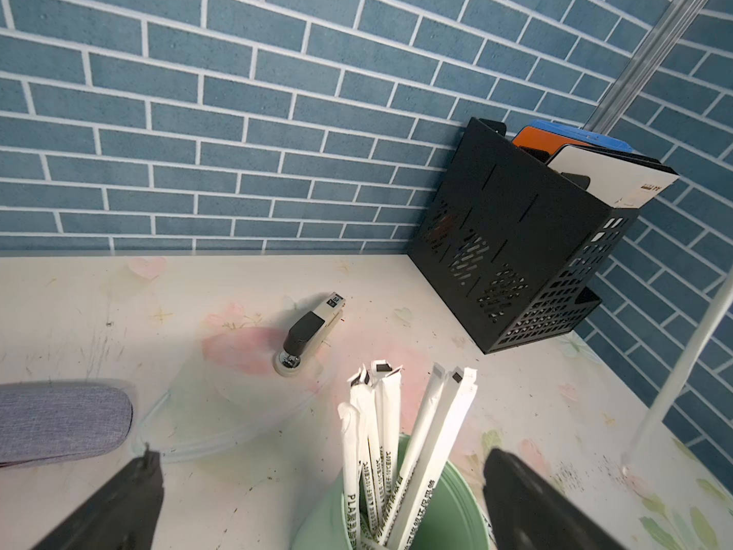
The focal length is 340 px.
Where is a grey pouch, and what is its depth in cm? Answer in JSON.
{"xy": [30, 425], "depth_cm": 31.0}
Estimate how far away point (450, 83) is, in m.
0.54
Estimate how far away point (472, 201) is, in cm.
56.9
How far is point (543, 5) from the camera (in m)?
0.50
